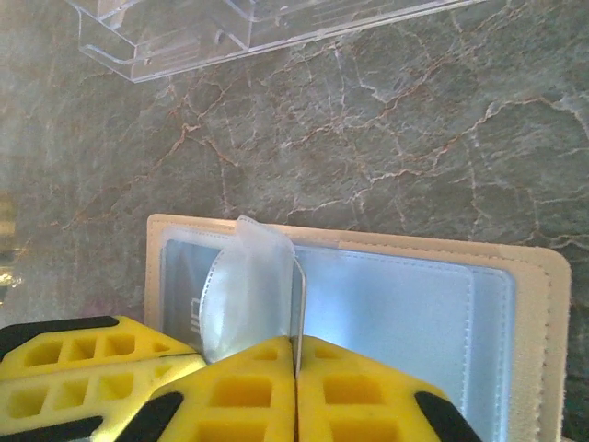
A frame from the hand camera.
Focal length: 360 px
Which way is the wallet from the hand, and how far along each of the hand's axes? right by 4.4 centimetres, up by 0.9 centimetres and forward by 0.3 centimetres
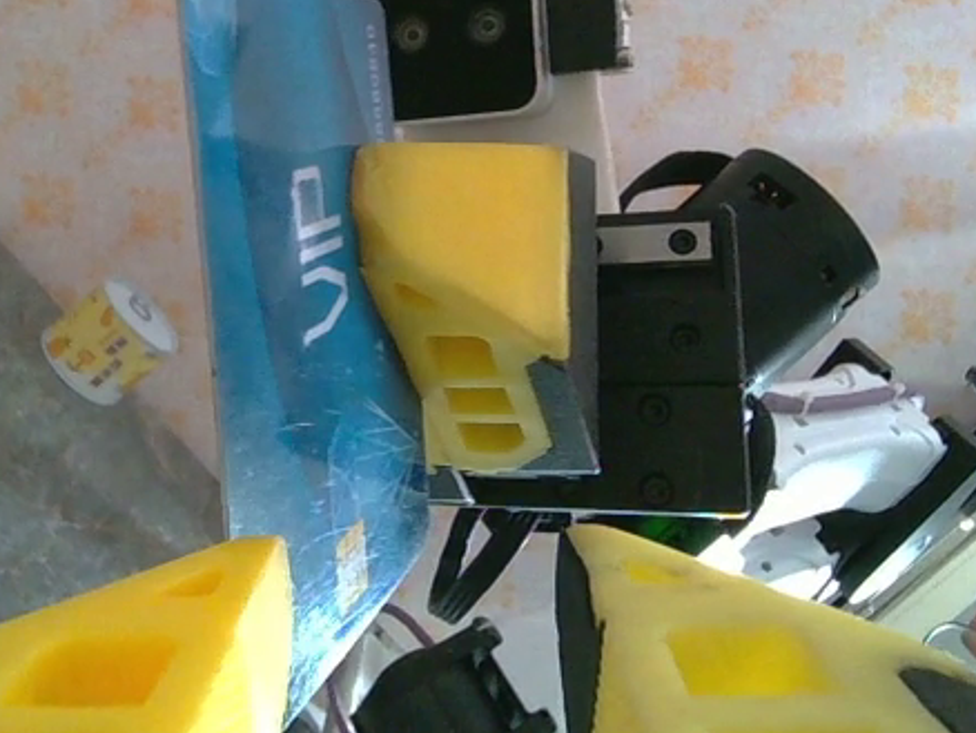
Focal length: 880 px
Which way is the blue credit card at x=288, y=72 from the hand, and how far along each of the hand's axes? left by 1.7 centimetres, up by 4.7 centimetres and forward by 2.9 centimetres
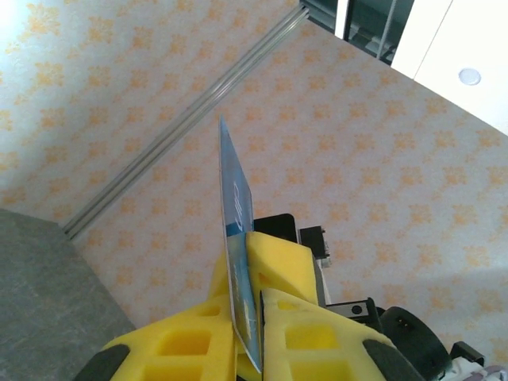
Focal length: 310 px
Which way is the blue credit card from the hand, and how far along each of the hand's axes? left by 0.8 centimetres, up by 1.8 centimetres and forward by 4.3 centimetres
